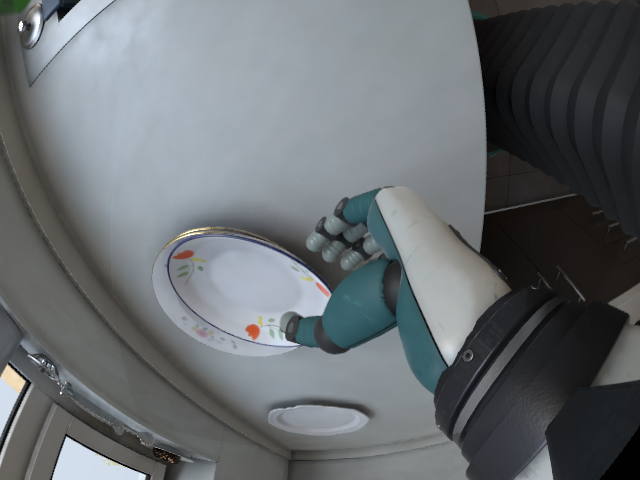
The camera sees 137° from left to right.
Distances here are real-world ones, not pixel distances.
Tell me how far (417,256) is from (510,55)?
566mm

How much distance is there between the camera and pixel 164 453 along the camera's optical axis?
408 millimetres

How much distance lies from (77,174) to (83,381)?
316 millimetres

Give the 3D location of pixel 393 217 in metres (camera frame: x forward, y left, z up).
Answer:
(0.113, -0.032, 0.010)

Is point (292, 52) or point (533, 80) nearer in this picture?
point (292, 52)

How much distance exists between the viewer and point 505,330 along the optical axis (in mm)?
53

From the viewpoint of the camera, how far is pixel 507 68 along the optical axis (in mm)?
336

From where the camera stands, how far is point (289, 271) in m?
0.271

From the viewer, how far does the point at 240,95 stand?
0.215m

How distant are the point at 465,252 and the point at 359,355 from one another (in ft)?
1.325

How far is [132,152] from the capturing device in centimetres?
23.9

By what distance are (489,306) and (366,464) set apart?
3.855 feet

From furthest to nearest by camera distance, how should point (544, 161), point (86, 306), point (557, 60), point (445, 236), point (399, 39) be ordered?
point (544, 161) > point (86, 306) > point (557, 60) > point (399, 39) > point (445, 236)

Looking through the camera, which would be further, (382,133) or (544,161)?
(544,161)

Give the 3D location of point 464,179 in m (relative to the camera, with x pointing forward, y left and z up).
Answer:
(0.256, -0.157, 0.066)

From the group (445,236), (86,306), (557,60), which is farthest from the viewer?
(86,306)

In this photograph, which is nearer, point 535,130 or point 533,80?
point 533,80

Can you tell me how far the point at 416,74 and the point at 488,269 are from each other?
20.7cm

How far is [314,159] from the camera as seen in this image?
0.250 metres

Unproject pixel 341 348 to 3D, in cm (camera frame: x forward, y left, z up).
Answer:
(11.9, -1.0, -5.1)

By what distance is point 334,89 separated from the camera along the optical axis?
21.3 centimetres

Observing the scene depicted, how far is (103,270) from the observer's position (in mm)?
340

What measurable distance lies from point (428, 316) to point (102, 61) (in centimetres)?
36.3
